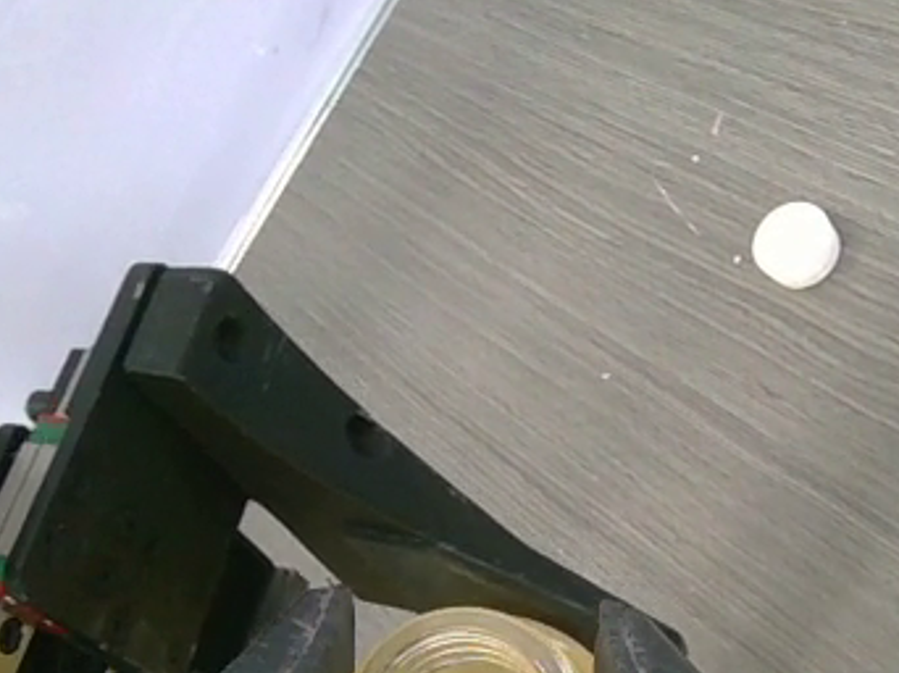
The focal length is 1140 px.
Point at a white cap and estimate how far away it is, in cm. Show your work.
Pixel: (797, 248)
Edges: (767, 215), (827, 275)
Size in the image = √((827 - 767)² + (275 - 215)²) = 85 px
Actual size ≈ 3.3 cm
Distance = focal length × actual size / size in the image = 1140 × 3.3 / 85 = 44.3 cm
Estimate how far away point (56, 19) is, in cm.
60.3
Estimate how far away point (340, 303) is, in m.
0.60
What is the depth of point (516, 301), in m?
0.53
